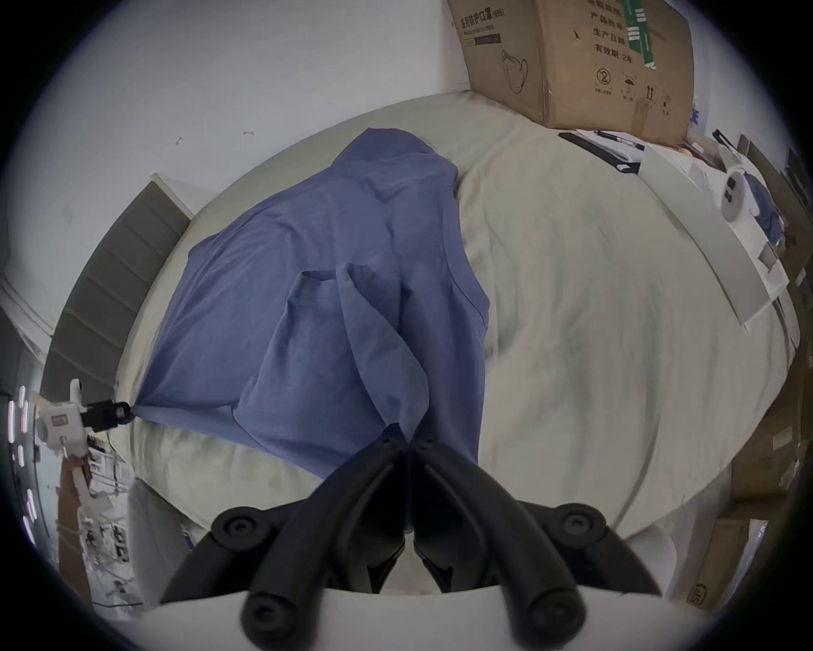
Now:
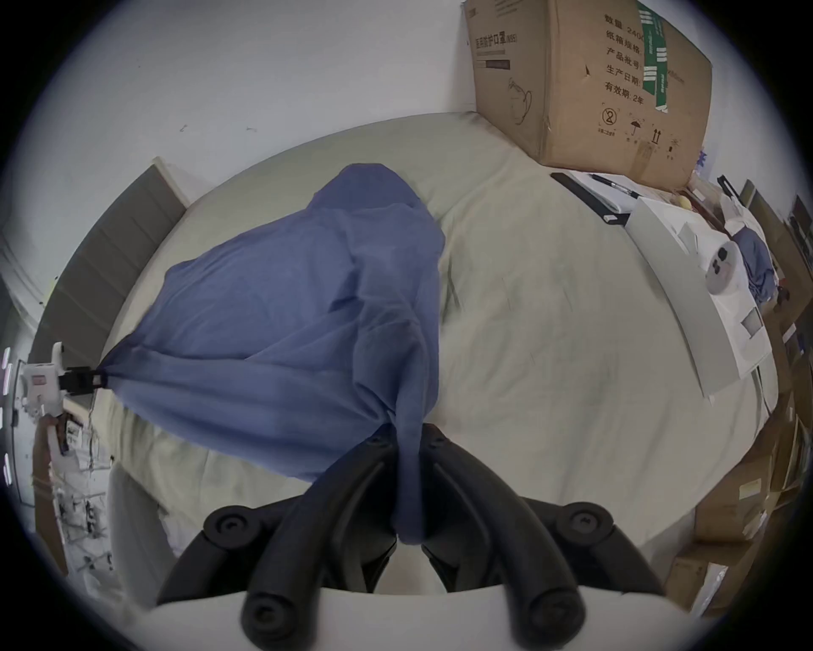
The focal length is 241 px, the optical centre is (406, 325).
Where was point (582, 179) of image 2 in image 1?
[589, 136]
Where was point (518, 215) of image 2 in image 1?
[538, 167]
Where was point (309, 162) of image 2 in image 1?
[313, 152]
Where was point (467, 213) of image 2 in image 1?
[489, 169]
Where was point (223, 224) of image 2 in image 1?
[232, 221]
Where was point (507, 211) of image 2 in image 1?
[527, 165]
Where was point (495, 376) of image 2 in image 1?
[558, 308]
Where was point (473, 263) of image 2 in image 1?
[508, 209]
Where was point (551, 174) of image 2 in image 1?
[559, 134]
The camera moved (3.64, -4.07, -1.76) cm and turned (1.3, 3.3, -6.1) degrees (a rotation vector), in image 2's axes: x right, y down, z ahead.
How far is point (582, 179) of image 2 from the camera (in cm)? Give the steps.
Match in image 1: (589, 136)
Lens distortion: too large to triangulate
Depth ≈ 31.3 cm
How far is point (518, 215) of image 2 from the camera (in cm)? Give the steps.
Match in image 1: (538, 167)
Lens distortion: too large to triangulate
Depth ≈ 29.0 cm
